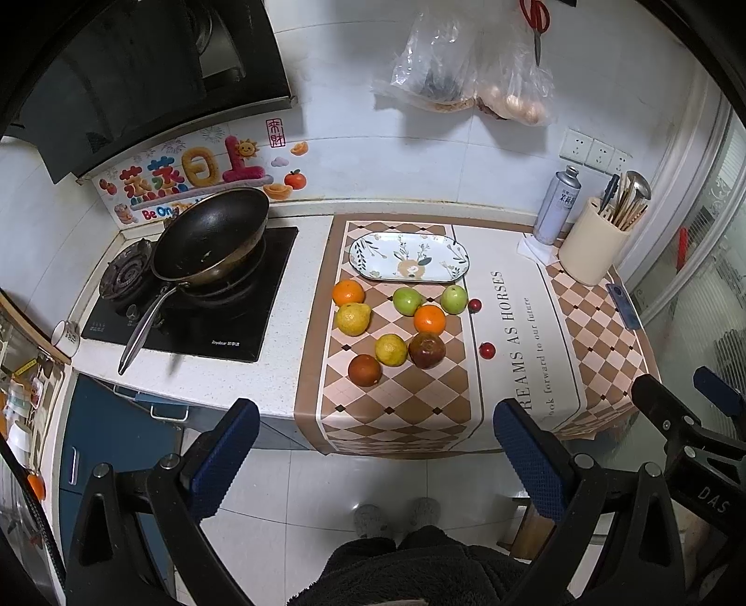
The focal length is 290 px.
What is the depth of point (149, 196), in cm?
66.7
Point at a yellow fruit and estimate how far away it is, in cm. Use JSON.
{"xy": [353, 316], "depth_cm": 50.5}
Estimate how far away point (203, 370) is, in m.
0.47
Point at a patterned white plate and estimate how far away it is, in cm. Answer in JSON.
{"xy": [382, 255], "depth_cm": 65.5}
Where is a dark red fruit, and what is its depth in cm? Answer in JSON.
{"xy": [488, 350], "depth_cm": 50.0}
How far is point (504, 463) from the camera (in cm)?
105.3
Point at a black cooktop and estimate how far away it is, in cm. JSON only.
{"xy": [229, 331], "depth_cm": 52.5}
